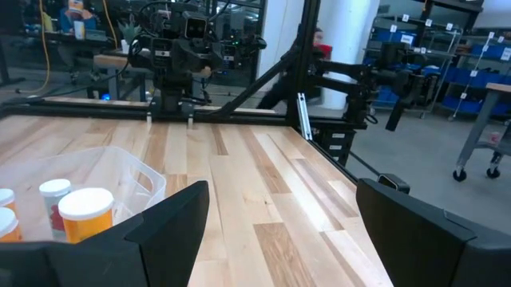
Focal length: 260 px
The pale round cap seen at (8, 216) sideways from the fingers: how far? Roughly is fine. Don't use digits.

Twenty-two centimetres to the left

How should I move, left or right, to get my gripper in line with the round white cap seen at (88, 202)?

Left

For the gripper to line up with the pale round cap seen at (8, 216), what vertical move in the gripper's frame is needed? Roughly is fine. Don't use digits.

Seven centimetres down

